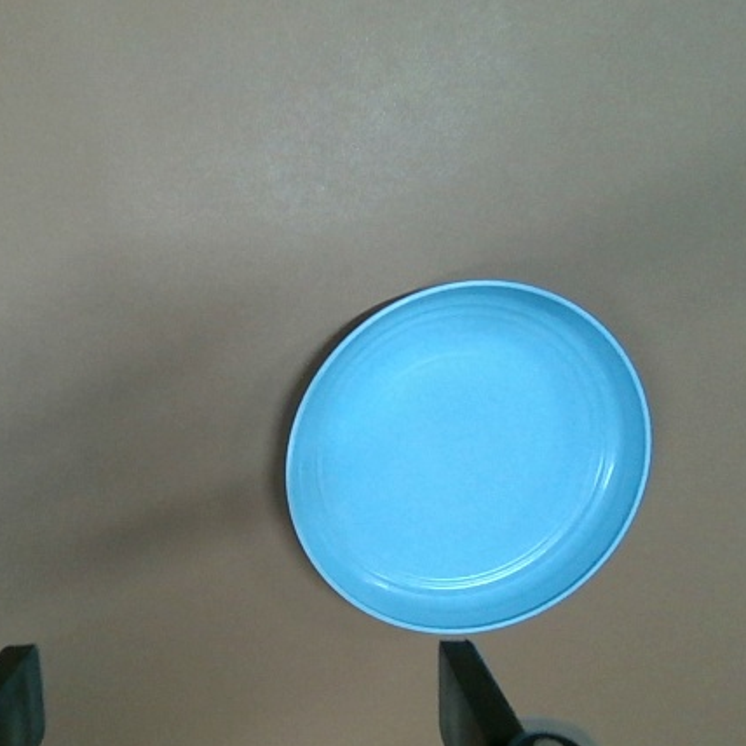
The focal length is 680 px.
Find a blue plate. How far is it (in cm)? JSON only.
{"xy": [469, 452], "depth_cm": 37.7}
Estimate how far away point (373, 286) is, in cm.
35.5
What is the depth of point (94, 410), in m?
0.36
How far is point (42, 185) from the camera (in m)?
0.33
